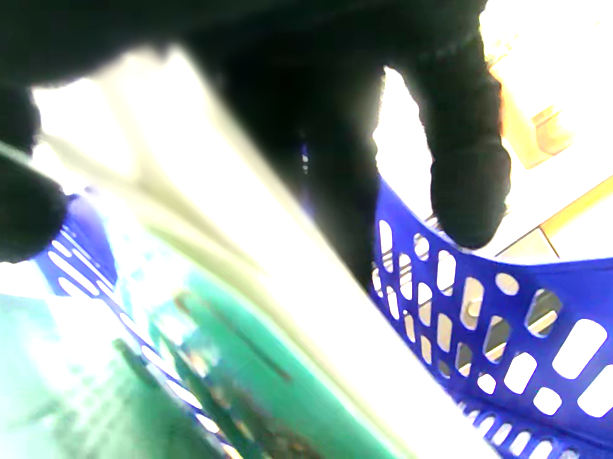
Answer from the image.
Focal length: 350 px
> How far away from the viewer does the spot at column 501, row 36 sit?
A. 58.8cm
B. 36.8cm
B
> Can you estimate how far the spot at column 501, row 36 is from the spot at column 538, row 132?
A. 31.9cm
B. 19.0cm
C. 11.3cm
C
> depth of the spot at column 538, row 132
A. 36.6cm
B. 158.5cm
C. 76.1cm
A
